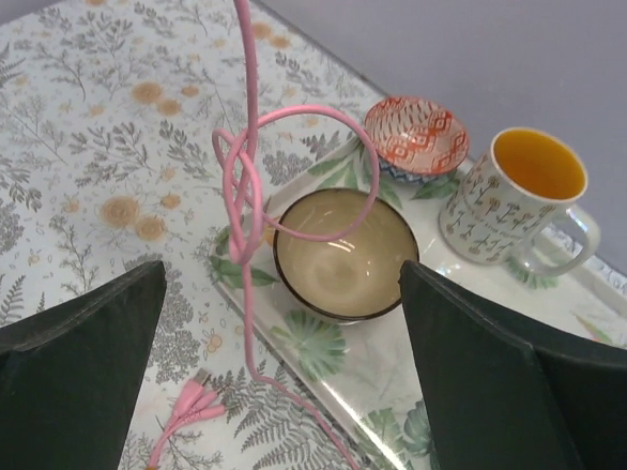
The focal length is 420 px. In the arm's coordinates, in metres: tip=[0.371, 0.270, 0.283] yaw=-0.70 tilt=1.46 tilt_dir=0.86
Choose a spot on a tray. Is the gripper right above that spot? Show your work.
Tray: pixel (356, 367)
Spot straight below the gripper: (258, 406)
Error right in the image ≈ 0.089 m
Error up in the image ≈ 0.033 m
Image right, in the arm's axes = (cos(yaw), sin(yaw)) = (cos(-0.70), sin(-0.70)) = (0.765, -0.644)
Image up, in the arm's axes = (-sin(yaw), cos(yaw)) = (0.644, 0.765)
Move = error right × image right + error up × image up = 0.089 × (0.765, -0.644) + 0.033 × (0.644, 0.765) = (0.089, -0.032) m
Goal = tip + move = (0.371, 0.270) + (0.089, -0.032) = (0.460, 0.238) m
Distance to move = √(0.089² + (-0.032)²) = 0.095 m
Lined up (within 0.02 m)? 0.095 ≥ 0.02, so no
